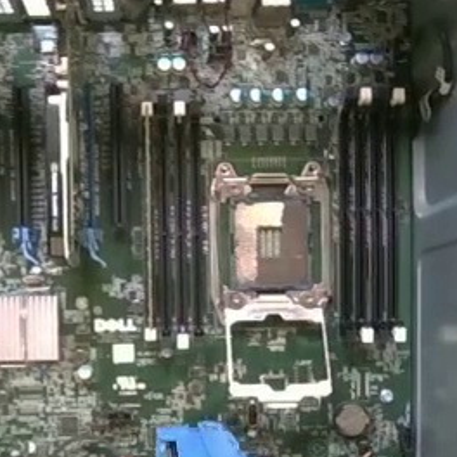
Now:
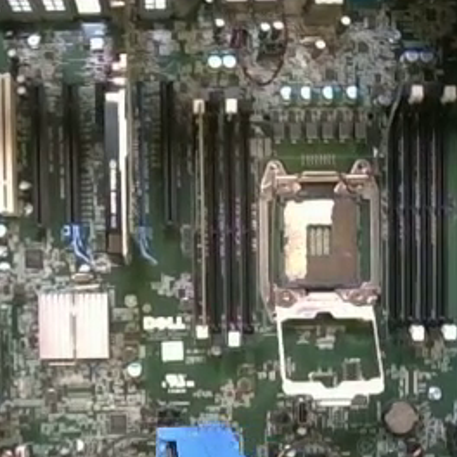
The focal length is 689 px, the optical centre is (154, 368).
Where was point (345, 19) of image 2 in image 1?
[294, 22]
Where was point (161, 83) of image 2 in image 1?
[111, 86]
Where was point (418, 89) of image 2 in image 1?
[366, 91]
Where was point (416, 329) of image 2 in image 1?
[365, 331]
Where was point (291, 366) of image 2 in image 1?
[242, 368]
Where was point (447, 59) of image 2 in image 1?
[398, 61]
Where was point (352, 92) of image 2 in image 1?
[302, 94]
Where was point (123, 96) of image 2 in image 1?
[65, 98]
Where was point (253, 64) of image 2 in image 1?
[203, 67]
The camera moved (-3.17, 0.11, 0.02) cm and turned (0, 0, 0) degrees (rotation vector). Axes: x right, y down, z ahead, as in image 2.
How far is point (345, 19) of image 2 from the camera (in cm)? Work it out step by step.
Same point in image 1: (294, 22)
Lens distortion: small
With the camera's turn undone = (294, 22) rotated by (0, 0, 0) degrees = (294, 22)
Parallax in x = 294 - 345 = -51 px
Pixels from centre = 294 - 154 = 140 px
Depth = (focal length × move right - pixels from centre × move ahead) / parallax = (689 × (-3.17) - 140 × 0.02) / (-51) = (-2184.13 - 2.8) / (-51) = -2186.93 / (-51) = 42.9 cm
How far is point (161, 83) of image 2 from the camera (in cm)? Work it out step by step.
Same point in image 1: (111, 86)
Lens distortion: small
With the camera's turn undone = (111, 86) rotated by (0, 0, 0) degrees = (111, 86)
Parallax in x = 111 - 161 = -50 px
Pixels from centre = 111 - 154 = -43 px
Depth = (focal length × move right - pixels from centre × move ahead) / parallax = (689 × (-3.17) - (-43) × 0.02) / (-50) = (-2184.13 - (-0.86)) / (-50) = -2183.27 / (-50) = 43.7 cm
